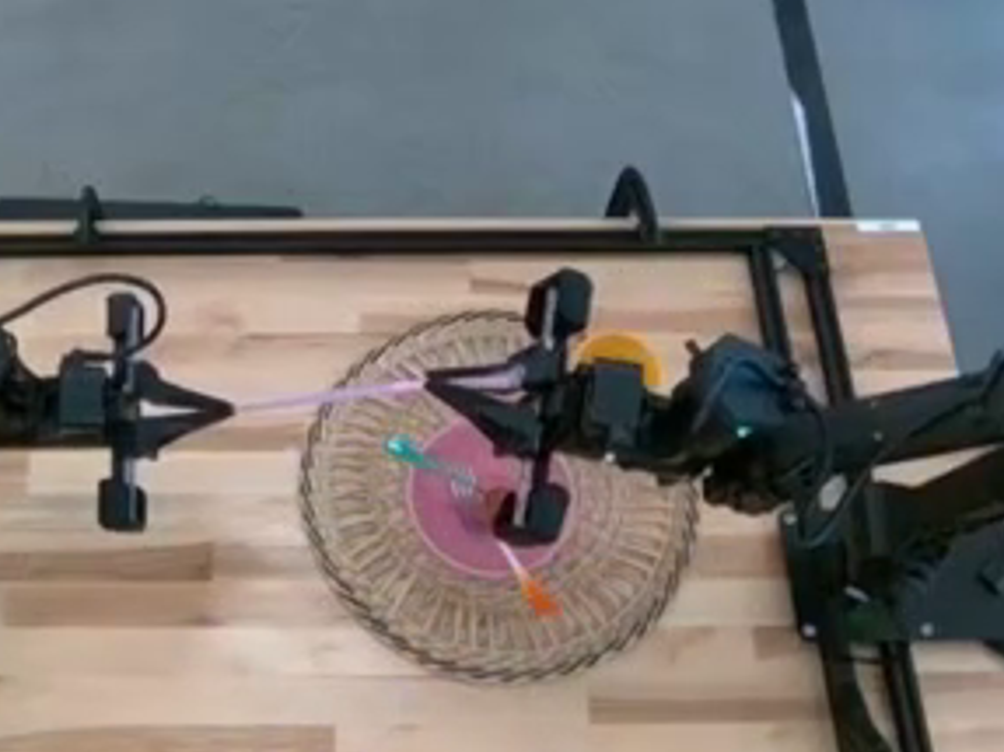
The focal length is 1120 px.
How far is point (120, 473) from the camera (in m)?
0.849
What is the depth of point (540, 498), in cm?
73.5
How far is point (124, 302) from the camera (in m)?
0.834
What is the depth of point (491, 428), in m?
0.784
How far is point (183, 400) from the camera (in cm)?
83.9
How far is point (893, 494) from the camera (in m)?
0.902
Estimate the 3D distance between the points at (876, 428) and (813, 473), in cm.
5.6
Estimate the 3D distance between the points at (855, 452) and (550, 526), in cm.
21.9
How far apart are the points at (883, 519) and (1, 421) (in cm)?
70.0
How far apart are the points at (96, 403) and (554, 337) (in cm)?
34.0
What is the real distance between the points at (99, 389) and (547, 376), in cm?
32.9
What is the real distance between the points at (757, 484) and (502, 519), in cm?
17.9
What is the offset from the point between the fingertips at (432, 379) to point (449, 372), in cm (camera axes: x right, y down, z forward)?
1.2, -0.5, -0.3
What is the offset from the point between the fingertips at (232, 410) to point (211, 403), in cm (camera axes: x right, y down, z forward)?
-1.5, -0.5, -0.5
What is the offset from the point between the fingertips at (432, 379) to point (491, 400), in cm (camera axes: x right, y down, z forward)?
4.0, 1.4, -0.4
